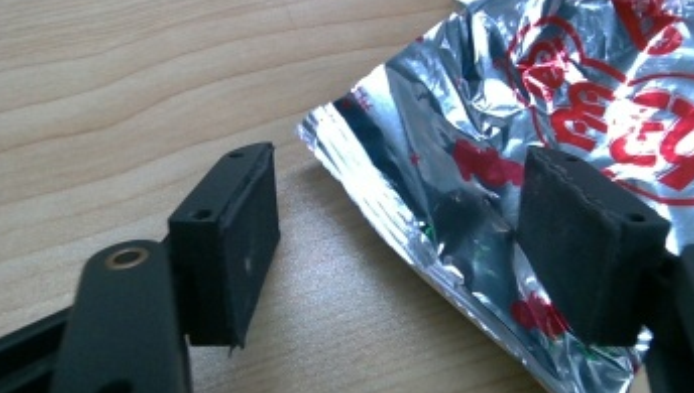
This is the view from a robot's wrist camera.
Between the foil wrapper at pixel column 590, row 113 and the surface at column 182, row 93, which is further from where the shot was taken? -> the surface at column 182, row 93
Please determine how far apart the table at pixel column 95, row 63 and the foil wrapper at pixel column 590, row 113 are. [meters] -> 0.137 m
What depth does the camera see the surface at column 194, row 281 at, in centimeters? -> 7.0 cm
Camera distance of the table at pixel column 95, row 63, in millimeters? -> 131 mm
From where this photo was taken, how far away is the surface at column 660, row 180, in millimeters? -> 102 mm
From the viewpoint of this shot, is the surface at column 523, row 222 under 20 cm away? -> yes
